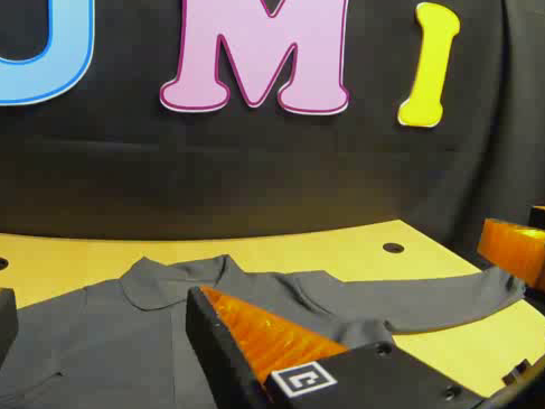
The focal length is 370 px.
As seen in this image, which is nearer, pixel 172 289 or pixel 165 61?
pixel 165 61

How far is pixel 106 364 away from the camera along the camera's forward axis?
0.38m

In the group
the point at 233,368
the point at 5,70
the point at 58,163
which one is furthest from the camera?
the point at 58,163

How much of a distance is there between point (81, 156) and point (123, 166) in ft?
0.26

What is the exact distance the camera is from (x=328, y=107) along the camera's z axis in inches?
26.30

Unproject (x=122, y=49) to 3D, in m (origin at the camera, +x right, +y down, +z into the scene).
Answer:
(-0.217, -0.270, 0.466)

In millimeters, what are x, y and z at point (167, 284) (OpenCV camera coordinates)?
(-166, 156, 583)

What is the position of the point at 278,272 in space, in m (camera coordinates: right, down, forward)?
(0.018, 0.141, 0.662)

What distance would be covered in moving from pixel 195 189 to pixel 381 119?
1.409 ft

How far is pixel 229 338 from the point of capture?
0.13m

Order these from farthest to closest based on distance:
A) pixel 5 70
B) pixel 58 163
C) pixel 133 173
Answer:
pixel 133 173 → pixel 58 163 → pixel 5 70

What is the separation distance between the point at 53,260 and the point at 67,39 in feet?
1.53

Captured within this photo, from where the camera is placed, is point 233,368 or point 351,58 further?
point 351,58

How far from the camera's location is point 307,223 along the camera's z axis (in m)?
0.85

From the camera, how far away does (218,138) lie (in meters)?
0.62

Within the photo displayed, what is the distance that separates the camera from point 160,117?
0.56 metres

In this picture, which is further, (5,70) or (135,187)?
(135,187)

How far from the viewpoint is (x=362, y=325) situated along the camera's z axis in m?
0.53

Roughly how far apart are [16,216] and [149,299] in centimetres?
35.4

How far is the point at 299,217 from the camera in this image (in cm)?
82.6

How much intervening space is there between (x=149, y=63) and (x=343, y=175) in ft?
1.61

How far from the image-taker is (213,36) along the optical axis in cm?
50.7

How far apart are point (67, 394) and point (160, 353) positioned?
131mm
